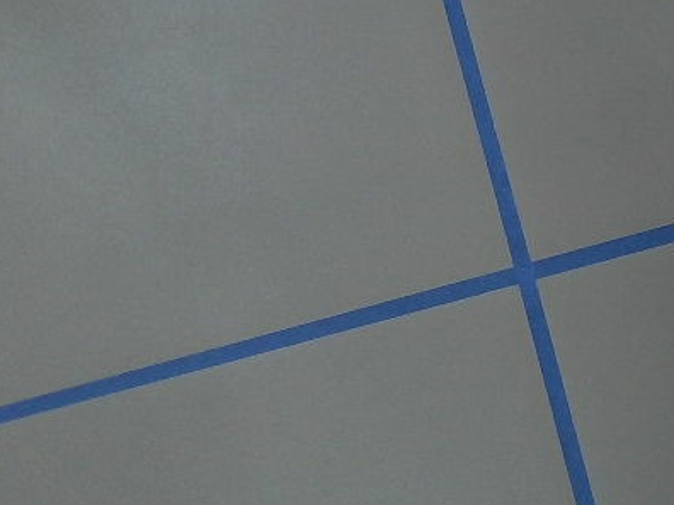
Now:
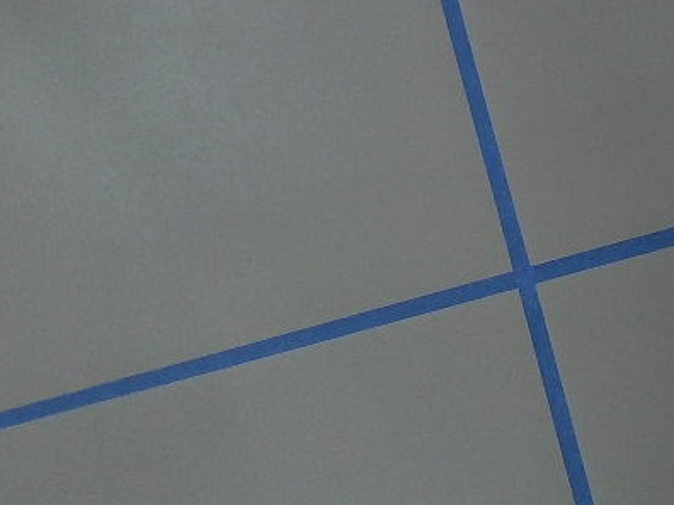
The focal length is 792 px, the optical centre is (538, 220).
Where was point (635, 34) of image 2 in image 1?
[636, 30]
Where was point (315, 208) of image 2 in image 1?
[315, 203]
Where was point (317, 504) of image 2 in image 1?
[316, 499]
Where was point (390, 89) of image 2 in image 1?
[391, 84]
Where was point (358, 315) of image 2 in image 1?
[358, 310]
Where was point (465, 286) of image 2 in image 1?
[465, 282]
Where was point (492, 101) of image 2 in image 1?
[493, 96]
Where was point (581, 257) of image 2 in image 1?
[581, 253]
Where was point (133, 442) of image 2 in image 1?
[132, 438]
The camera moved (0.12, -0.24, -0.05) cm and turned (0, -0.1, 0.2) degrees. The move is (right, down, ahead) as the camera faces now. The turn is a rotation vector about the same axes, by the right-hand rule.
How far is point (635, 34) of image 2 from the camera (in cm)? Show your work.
In image 1: (636, 30)
Lens distortion: small
Without the rotation = (636, 30) rotated by (0, 0.1, -0.2) degrees = (637, 30)
Disparity in y = 30 − 34 = -4 px, too small to triangulate
Depth ≈ 43.5 cm
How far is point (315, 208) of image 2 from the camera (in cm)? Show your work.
In image 1: (315, 203)
Lens distortion: small
Without the rotation = (315, 203) rotated by (0, 0.1, -0.2) degrees = (316, 204)
Disparity in y = 204 − 208 = -4 px, too small to triangulate
Depth ≈ 45.8 cm
